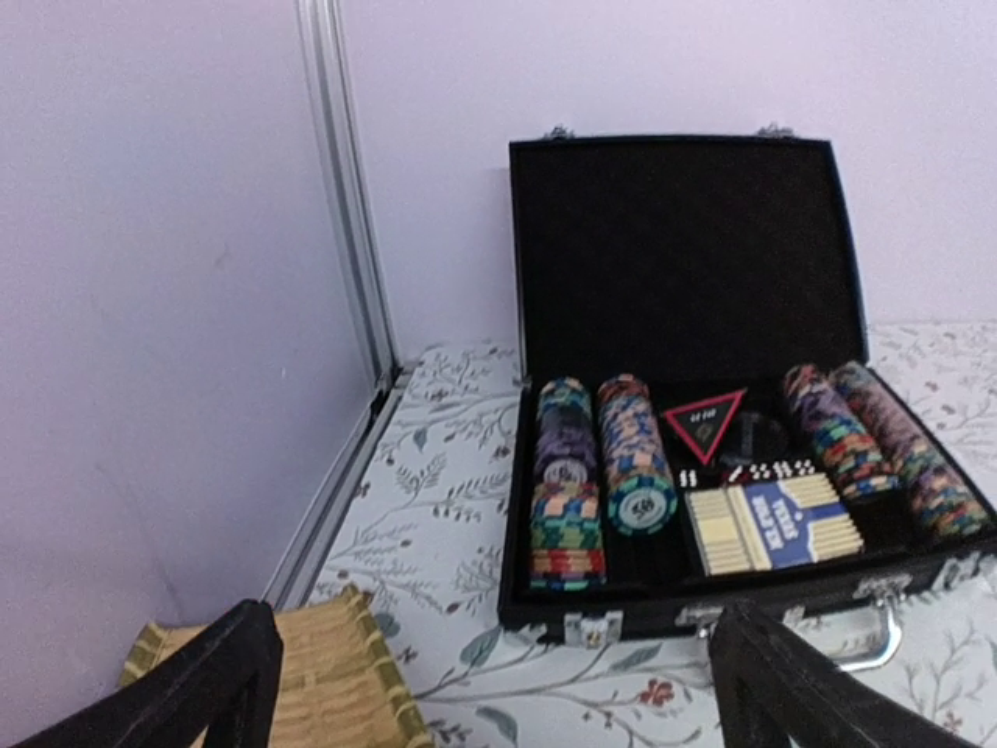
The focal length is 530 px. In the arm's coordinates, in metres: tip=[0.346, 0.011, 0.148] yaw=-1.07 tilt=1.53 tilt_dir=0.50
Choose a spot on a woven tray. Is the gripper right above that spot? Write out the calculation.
Woven tray: pixel (345, 697)
Where the gripper would land: below the picture
Gap right in the picture ~ -0.078 m
Gap up in the picture ~ 0.046 m
Picture right, in the arm's axes = (cos(yaw), sin(yaw)) = (cos(-1.07), sin(-1.07)) = (0.480, -0.877)
Picture up, in the arm's axes = (-sin(yaw), cos(yaw)) = (0.877, 0.480)
Move = gap right * picture right + gap up * picture up = -0.078 * (0.480, -0.877) + 0.046 * (0.877, 0.480) = (0.003, 0.090) m
Goal = tip + move = (0.346, 0.011) + (0.003, 0.090) = (0.349, 0.101) m
Length of the move = sqrt(0.003**2 + 0.090**2) = 0.090 m
Lined up (within 0.02 m)? 0.090 >= 0.02, so no
